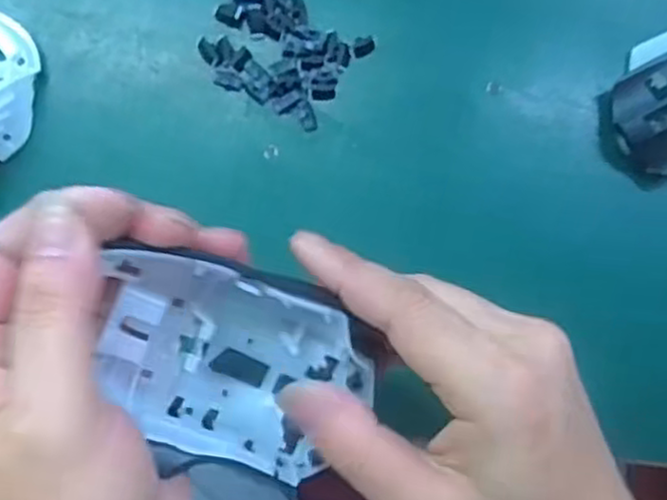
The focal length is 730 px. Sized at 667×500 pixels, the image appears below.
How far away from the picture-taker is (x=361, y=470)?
0.763 ft

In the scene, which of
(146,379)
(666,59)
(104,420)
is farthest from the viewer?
(666,59)

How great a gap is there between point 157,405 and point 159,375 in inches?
0.55

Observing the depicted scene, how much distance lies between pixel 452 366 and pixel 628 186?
0.661 feet

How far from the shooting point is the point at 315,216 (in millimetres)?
363

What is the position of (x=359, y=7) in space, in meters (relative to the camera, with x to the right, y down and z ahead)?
(0.013, -0.116, 0.372)

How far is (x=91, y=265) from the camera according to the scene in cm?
21.4

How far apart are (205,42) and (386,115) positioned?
9.4 cm

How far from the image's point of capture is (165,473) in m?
0.237

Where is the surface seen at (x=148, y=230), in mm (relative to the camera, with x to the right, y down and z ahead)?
(-56, -5, 225)

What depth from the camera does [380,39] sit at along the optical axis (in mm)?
371

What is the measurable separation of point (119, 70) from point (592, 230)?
24.9 cm

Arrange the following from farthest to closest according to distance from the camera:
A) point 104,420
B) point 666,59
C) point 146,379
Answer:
1. point 666,59
2. point 146,379
3. point 104,420

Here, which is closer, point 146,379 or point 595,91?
point 146,379

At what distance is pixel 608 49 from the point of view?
37.7 centimetres

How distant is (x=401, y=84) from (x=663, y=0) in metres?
0.143

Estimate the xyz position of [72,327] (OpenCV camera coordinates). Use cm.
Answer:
(-7.2, 2.2, 20.4)

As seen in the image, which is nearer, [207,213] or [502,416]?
[502,416]

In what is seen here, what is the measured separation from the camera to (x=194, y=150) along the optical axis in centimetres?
36.5

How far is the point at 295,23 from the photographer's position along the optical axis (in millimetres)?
368

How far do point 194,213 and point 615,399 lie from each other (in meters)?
0.236

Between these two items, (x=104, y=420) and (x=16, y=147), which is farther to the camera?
(x=16, y=147)

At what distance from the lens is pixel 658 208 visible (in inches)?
14.76
